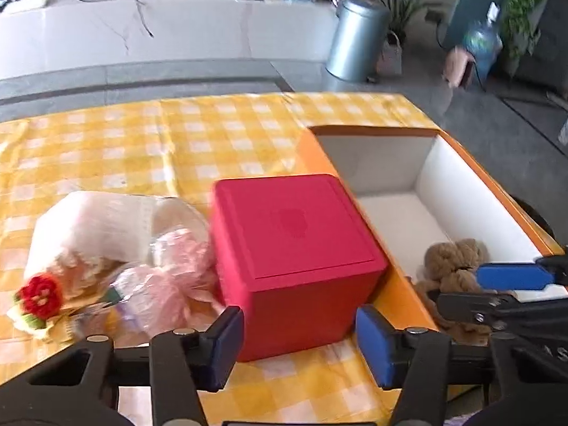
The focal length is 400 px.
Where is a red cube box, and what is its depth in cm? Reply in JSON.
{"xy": [298, 255], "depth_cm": 28.6}
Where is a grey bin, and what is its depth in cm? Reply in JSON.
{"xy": [363, 20], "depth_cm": 164.3}
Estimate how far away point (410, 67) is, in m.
2.203
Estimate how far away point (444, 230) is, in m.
0.529
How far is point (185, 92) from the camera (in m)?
1.451
